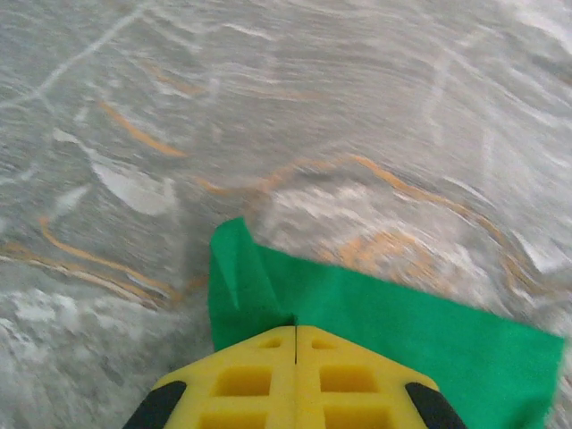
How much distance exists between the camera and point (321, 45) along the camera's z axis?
12.7 centimetres

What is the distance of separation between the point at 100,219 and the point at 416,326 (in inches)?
4.60

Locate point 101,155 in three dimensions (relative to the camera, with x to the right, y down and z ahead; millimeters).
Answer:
(-61, -19, 113)

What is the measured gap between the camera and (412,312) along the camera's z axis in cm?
13.1

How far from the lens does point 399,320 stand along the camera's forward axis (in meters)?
0.129

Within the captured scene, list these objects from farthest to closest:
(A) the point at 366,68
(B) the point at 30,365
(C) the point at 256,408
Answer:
(A) the point at 366,68
(B) the point at 30,365
(C) the point at 256,408

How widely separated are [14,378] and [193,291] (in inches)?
2.33

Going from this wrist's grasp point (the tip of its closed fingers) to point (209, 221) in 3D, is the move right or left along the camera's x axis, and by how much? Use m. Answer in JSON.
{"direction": "left", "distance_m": 0.029}

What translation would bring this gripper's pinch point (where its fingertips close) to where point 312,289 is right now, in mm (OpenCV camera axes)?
(6, -9, 30)

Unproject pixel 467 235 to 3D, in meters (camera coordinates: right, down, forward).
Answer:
(0.070, 0.008, 0.137)

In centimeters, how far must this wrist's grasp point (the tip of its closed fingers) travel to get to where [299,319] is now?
2.9

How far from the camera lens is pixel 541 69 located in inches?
5.67

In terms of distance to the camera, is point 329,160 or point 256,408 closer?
point 256,408

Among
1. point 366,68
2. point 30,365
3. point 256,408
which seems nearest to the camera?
point 256,408

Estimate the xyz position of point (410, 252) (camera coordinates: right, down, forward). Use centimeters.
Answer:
(4.5, 1.4, 13.2)

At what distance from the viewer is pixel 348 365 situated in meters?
0.070

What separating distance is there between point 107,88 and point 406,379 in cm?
11.8

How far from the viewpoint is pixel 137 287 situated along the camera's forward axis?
114mm

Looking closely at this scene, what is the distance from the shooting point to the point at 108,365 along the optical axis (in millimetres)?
112

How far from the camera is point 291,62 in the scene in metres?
0.125

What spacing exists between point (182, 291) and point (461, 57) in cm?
13.7

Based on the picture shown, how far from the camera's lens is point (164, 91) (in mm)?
116

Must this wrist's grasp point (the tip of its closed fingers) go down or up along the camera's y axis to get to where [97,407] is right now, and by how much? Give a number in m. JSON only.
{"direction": "down", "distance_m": 0.027}

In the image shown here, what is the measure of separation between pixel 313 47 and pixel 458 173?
0.240 ft

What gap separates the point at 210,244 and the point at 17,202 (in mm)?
61

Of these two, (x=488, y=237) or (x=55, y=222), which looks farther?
(x=488, y=237)

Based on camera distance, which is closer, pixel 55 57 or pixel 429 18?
pixel 55 57
